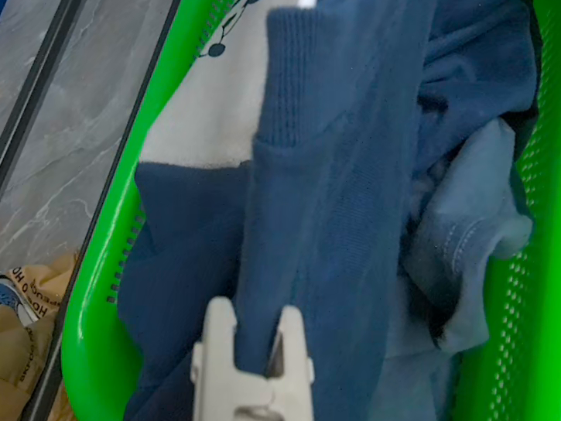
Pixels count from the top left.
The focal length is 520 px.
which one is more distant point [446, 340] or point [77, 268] That would be point [77, 268].
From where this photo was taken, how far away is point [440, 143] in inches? About 10.7 inches.
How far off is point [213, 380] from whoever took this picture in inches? 3.4 inches or so.
